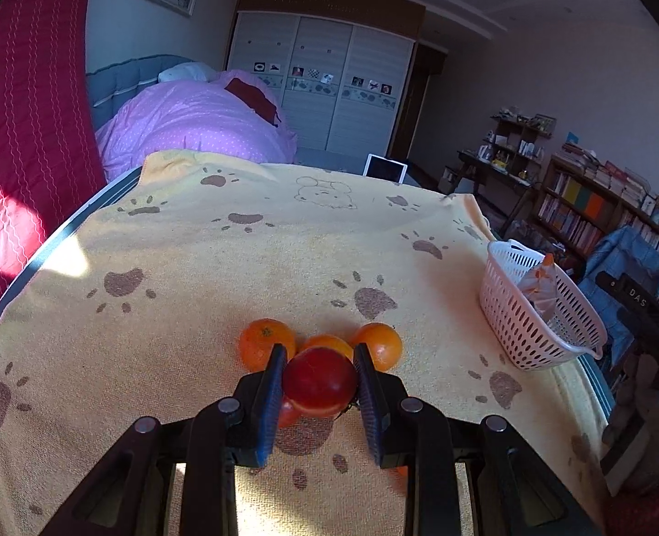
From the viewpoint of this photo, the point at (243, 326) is 0.211 meters away.
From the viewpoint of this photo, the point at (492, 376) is 0.222 meters away.
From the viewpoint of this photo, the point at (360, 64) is 2.972 meters away.
